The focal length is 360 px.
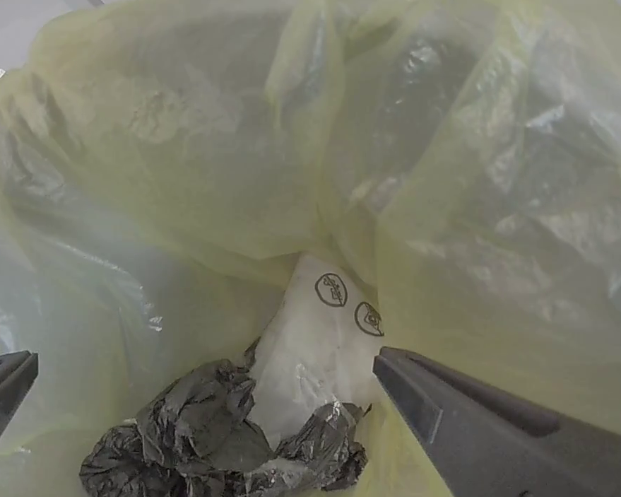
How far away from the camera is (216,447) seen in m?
0.161

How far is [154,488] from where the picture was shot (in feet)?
0.474

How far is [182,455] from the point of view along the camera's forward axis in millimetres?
142

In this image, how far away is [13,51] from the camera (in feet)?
1.395
